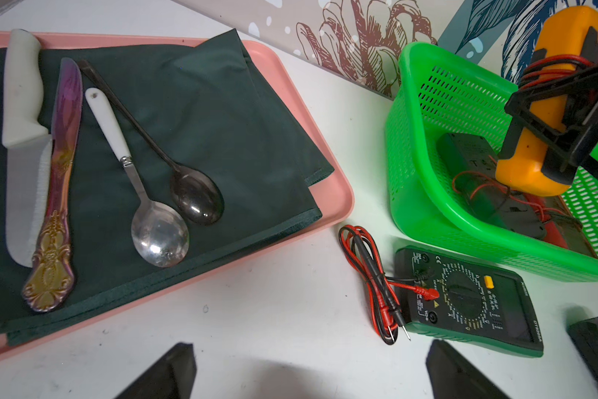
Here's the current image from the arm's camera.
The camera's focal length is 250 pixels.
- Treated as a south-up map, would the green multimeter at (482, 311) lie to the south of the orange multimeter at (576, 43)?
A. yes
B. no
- B.
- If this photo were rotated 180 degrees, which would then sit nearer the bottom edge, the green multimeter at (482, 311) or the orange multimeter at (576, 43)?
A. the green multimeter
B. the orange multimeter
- B.
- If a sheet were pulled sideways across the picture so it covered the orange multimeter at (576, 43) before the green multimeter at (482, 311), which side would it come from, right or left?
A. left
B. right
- B.
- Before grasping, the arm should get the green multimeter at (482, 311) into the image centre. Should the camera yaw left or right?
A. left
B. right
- B.
